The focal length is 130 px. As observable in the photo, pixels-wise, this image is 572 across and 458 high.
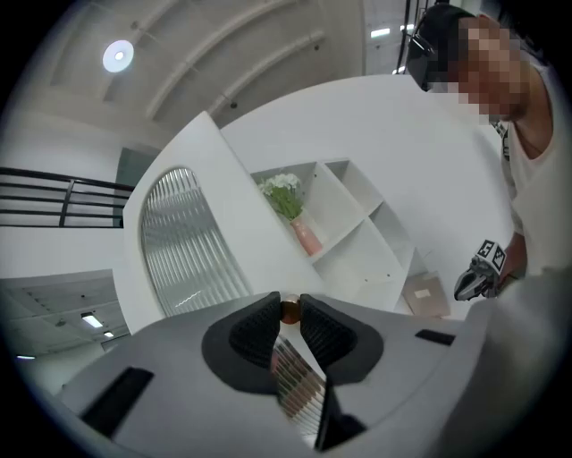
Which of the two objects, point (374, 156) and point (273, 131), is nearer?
point (374, 156)

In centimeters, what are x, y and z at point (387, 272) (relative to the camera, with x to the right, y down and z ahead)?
(43.2, 19.8, 48.5)

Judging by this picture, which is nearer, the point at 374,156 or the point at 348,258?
the point at 348,258

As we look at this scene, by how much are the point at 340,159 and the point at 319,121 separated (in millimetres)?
547

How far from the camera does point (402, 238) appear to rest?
622mm

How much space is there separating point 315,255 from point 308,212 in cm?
42.2

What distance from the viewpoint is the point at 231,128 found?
1.36 m

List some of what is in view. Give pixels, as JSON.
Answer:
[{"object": "door", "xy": [193, 246]}]

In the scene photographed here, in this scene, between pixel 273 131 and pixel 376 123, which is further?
pixel 273 131

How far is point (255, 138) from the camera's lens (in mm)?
1158

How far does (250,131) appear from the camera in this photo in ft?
3.96

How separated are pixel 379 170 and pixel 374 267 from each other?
59.1 centimetres

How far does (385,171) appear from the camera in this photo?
693 mm

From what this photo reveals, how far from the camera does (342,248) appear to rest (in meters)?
0.64

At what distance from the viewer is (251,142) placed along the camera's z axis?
1168 millimetres

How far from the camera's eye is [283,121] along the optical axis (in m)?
1.05

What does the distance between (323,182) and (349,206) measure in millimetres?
158

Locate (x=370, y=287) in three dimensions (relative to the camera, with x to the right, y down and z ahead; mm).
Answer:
(404, 296, 560)
